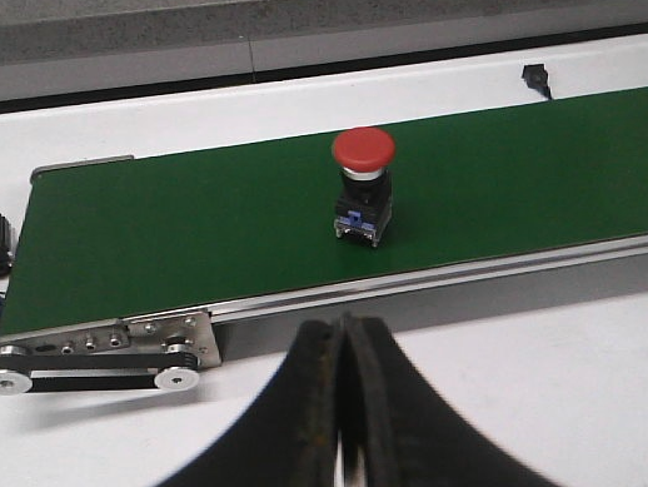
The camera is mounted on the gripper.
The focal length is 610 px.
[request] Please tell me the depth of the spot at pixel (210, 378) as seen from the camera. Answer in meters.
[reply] Approx. 0.432m
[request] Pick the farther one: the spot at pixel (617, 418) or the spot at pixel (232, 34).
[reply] The spot at pixel (232, 34)
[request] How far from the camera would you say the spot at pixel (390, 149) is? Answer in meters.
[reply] Approx. 0.352m
